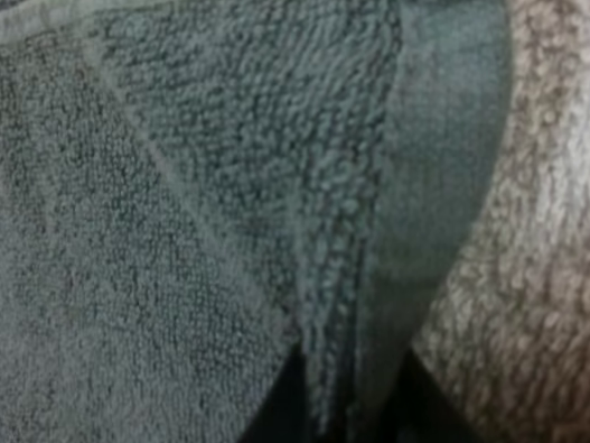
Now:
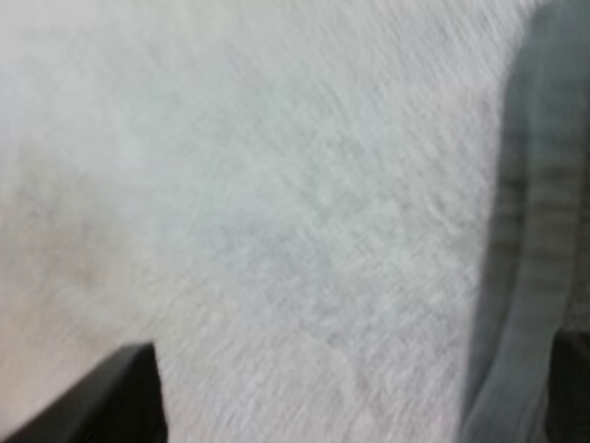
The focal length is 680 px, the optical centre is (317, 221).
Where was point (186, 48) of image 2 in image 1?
out of view
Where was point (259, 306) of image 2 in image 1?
out of view
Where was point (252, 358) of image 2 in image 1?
out of view
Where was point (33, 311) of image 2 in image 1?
out of view
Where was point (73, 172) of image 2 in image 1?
out of view
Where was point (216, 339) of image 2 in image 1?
out of view
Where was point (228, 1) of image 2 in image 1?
out of view
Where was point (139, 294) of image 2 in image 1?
out of view
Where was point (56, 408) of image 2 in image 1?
on the gripper
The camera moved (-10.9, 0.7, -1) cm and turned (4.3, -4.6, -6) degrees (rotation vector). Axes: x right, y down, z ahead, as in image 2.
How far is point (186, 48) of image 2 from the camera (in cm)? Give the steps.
Match in image 1: out of view, so can't triangulate
Estimated depth ≈ 30.1 cm
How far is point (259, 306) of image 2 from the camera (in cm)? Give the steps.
Match in image 1: out of view, so can't triangulate
Estimated depth ≈ 27.6 cm
